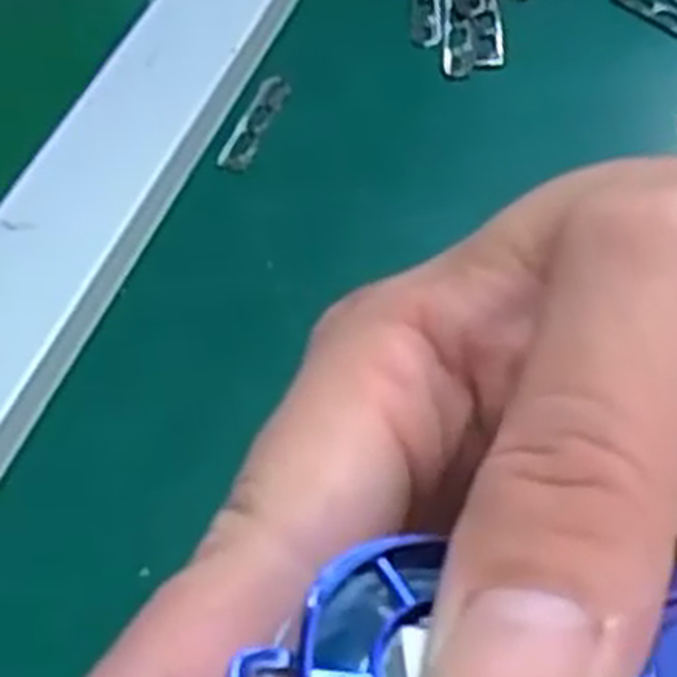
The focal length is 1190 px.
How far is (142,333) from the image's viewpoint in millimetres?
322

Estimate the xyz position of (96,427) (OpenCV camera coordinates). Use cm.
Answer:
(-6.0, 2.2, 30.5)

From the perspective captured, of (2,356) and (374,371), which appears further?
(2,356)

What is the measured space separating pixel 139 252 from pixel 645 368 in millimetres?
239

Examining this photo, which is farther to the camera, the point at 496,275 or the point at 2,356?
the point at 2,356

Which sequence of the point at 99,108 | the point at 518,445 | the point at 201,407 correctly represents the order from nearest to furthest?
1. the point at 518,445
2. the point at 201,407
3. the point at 99,108

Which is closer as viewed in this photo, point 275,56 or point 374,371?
point 374,371

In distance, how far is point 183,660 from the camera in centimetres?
12.4

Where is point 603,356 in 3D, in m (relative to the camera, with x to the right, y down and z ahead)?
(0.027, 0.002, 0.120)

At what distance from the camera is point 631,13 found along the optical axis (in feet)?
1.299

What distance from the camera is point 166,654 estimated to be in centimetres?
12.4

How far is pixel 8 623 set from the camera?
268 millimetres

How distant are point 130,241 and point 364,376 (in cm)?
20.4

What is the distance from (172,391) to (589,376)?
204 mm

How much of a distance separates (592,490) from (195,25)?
314 millimetres

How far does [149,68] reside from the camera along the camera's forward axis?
0.385 meters

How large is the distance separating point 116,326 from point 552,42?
17.7 cm

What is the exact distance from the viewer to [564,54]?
38.8 cm

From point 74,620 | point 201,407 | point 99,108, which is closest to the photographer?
point 74,620

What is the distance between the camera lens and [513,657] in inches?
4.25

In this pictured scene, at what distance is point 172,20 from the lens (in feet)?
1.309

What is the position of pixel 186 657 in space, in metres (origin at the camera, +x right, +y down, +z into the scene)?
(-0.015, 0.033, 0.124)

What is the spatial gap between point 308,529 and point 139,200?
23.3 centimetres
